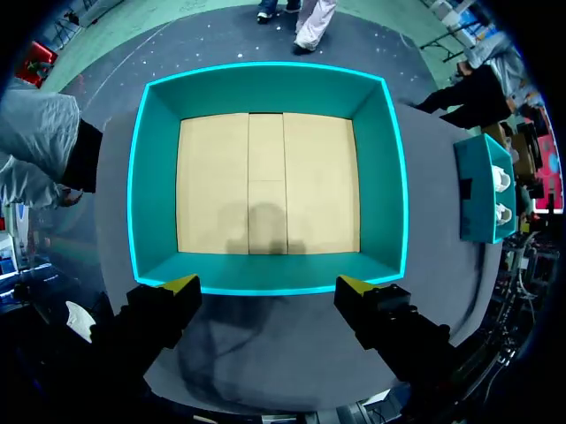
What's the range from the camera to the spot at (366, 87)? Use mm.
Roughly 227mm.

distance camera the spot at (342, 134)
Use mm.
I'd estimate 334mm.

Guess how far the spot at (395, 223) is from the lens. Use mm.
225mm from the camera.

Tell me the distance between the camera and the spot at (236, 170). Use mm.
That's 328mm.

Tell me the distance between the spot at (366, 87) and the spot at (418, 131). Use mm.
Approximately 253mm.

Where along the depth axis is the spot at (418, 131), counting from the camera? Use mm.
About 346mm from the camera.

